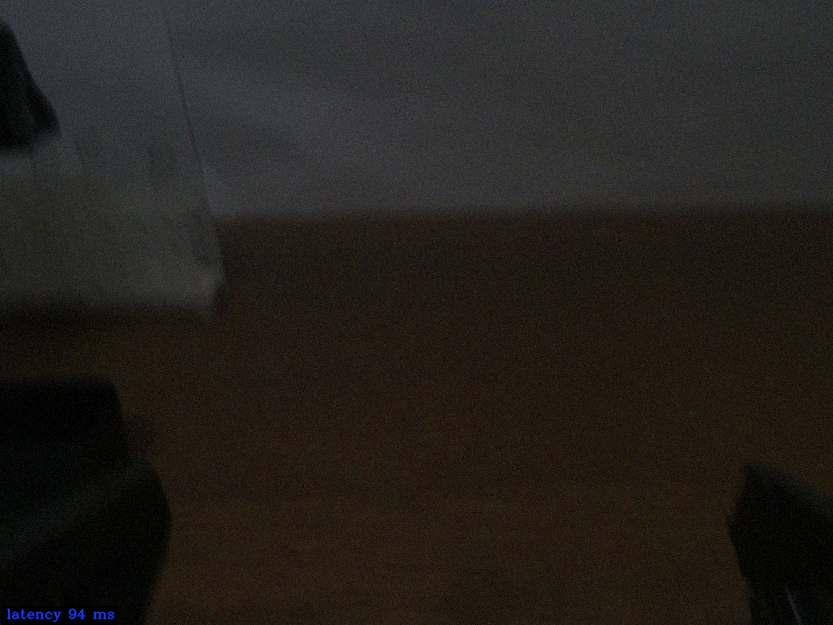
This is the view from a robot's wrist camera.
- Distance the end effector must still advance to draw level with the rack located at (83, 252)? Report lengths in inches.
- ~11.8 inches
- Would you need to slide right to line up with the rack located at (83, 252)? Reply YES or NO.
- NO
